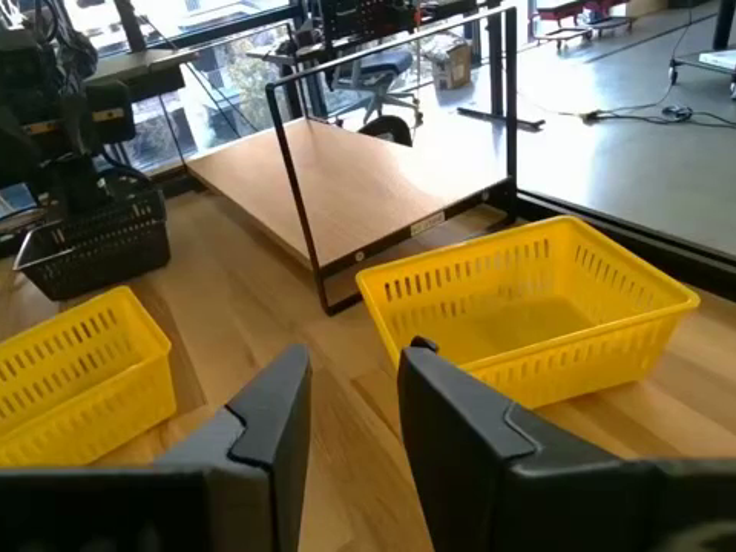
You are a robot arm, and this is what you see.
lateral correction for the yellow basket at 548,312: Right
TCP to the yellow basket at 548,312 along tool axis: 0.218 meters
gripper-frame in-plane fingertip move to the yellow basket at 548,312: 0.153 meters to the right / 0.088 meters down
